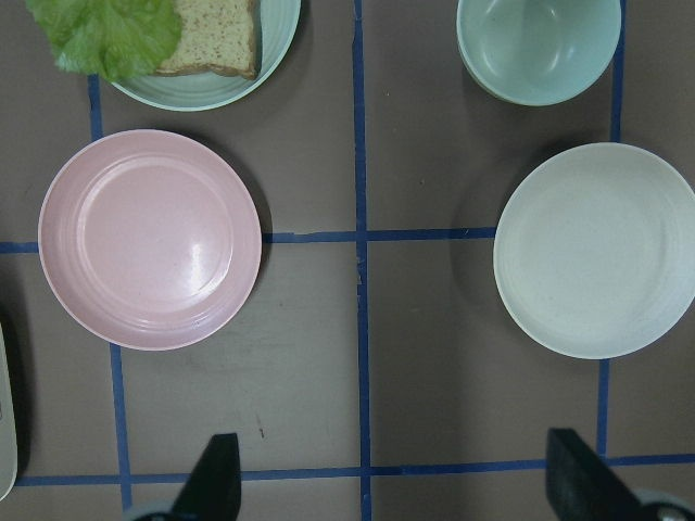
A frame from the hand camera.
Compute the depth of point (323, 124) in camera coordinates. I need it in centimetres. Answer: 47.1cm
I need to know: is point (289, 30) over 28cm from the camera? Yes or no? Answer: Yes
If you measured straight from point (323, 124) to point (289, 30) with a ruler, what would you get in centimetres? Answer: 8.4cm
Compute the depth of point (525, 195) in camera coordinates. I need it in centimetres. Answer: 46.3cm
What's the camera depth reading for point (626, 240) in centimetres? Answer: 48.4cm
